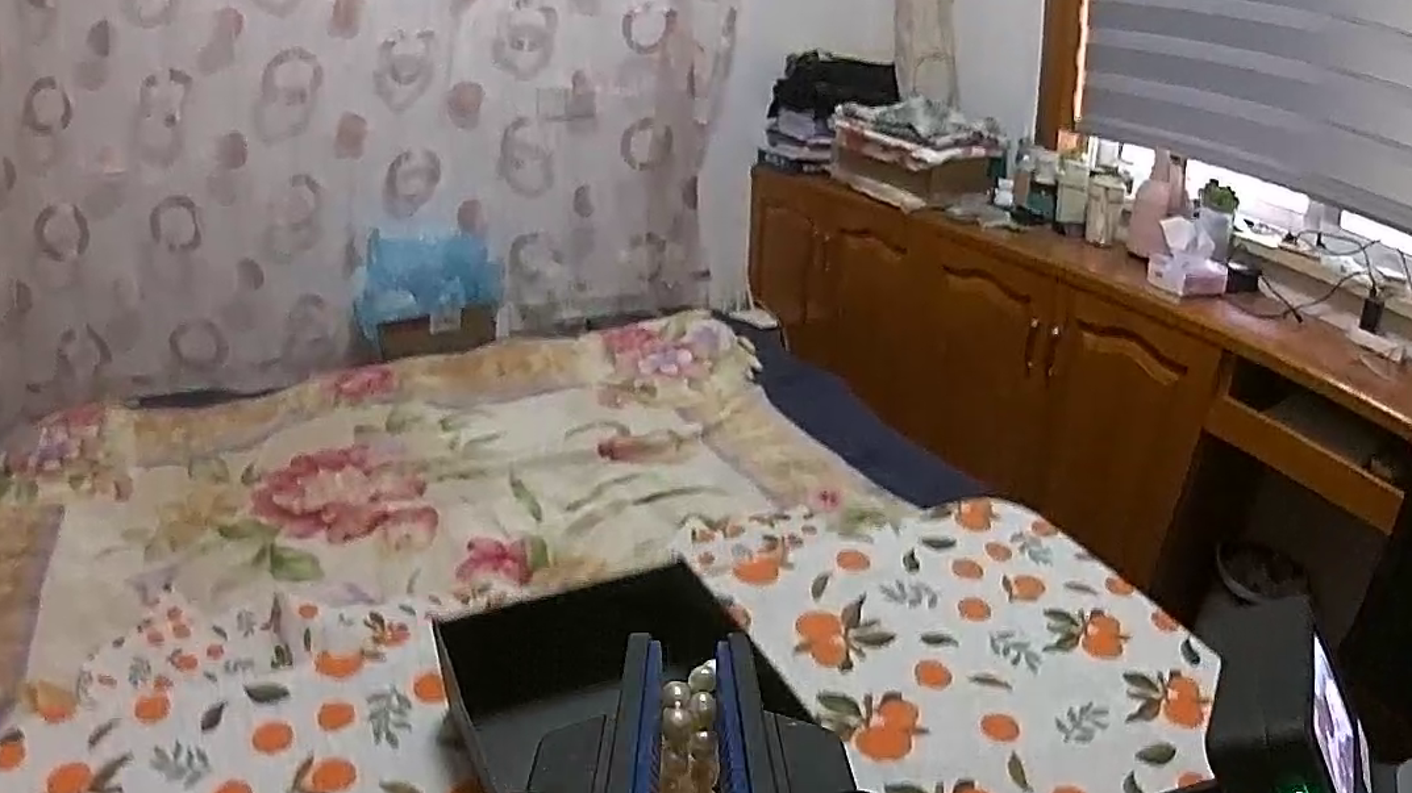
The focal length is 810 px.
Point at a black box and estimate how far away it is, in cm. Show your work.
Pixel: (533, 664)
Opposite edges: (454, 716), (723, 609)
Size in pixels = √((723 − 454)² + (716 − 609)²) = 289 px
Physical size ≈ 14.0 cm
Depth = focal length × physical size ÷ size in pixels = 810 × 14.0 ÷ 289 = 39.2 cm
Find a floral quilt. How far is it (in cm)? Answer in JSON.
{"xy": [504, 468], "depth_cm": 115.4}
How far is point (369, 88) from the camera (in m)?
1.758
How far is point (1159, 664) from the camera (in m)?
0.414
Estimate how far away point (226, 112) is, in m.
1.603
